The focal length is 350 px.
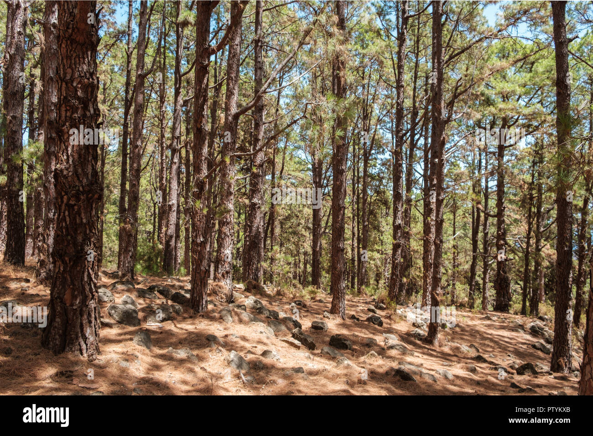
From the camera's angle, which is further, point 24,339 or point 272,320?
point 272,320

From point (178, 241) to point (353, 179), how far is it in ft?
31.6

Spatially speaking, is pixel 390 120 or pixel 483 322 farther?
pixel 390 120

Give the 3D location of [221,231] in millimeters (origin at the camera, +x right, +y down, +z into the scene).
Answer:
(-1561, 291, 7250)

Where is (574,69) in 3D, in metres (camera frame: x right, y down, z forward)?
(10.10, -5.40, 12.60)

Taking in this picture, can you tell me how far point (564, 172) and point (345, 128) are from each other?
371cm

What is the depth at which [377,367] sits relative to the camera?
5.49 meters

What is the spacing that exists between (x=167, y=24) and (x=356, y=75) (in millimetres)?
8640

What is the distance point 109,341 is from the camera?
4.30 metres

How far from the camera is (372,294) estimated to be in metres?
14.8

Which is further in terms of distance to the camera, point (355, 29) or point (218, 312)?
point (355, 29)

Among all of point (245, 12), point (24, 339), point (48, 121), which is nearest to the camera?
point (24, 339)

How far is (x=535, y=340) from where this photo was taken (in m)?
9.83

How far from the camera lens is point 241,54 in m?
17.4

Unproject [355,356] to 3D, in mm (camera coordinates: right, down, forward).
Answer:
(999, 2368, 5906)

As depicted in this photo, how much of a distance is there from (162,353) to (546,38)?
1360 cm

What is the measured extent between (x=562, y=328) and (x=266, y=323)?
5817 mm

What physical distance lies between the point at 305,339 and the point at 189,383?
251 centimetres

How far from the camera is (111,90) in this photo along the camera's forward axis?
18.3 m

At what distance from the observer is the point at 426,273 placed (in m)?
8.39

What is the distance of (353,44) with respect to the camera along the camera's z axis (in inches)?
459

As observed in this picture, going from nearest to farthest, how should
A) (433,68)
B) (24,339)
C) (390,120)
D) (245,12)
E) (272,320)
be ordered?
(24,339) → (272,320) → (433,68) → (245,12) → (390,120)

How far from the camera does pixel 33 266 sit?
7992 millimetres
